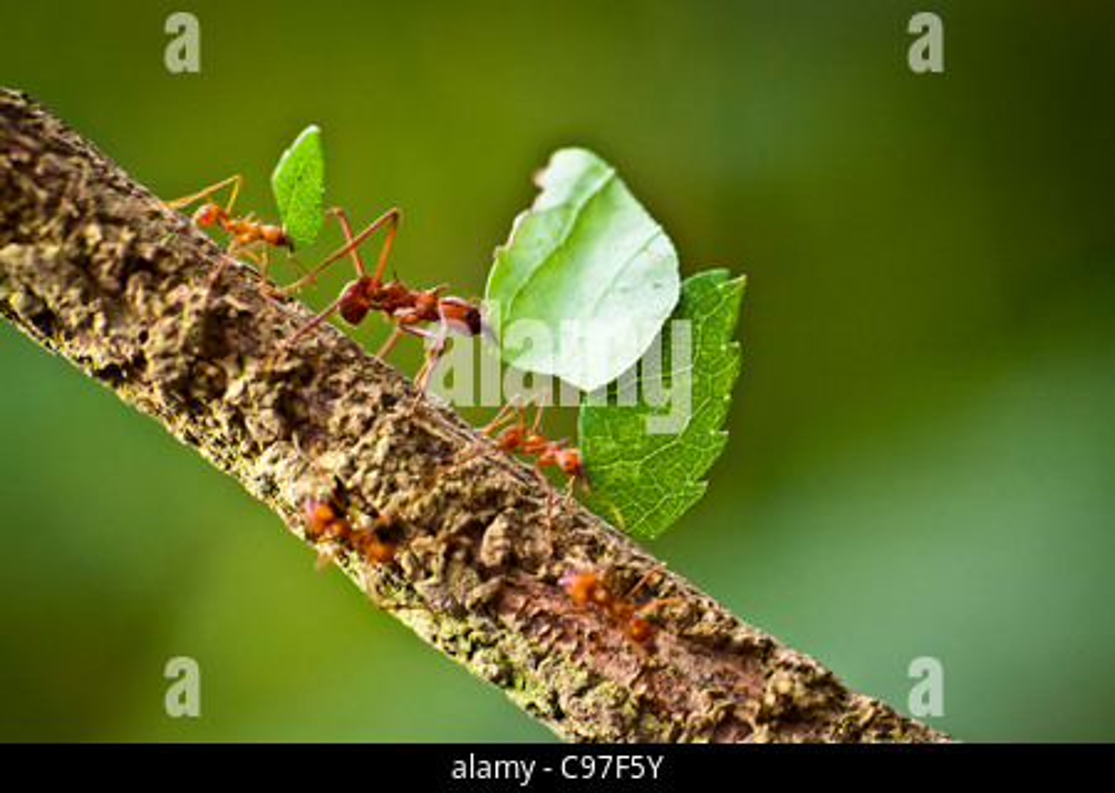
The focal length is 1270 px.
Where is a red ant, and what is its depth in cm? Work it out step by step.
Location: (390, 303)
Edges: (308, 273), (491, 335)
Size in pixels = √((491 - 308)² + (335 - 273)²) = 193 px
Actual size ≈ 1.2 cm
Depth = focal length × actual size / size in pixels = 1270 × 1.2 / 193 = 7.9 cm
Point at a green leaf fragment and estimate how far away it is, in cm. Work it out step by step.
Location: (665, 415)
Edges: (625, 529), (727, 273)
Size in pixels = √((727 - 625)² + (529 - 273)²) = 276 px
Actual size ≈ 1.5 cm
Depth = focal length × actual size / size in pixels = 1270 × 1.5 / 276 = 6.9 cm
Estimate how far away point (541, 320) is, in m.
0.07
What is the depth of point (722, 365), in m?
0.07
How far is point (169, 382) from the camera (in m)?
0.06
